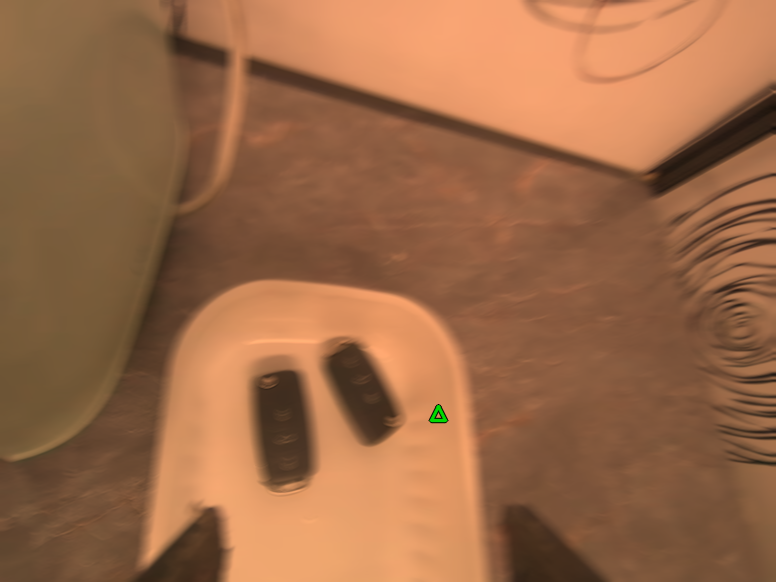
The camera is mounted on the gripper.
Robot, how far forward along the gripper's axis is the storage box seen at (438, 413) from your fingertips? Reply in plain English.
The storage box seen at (438, 413): 5in.

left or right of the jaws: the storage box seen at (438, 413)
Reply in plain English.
Right.

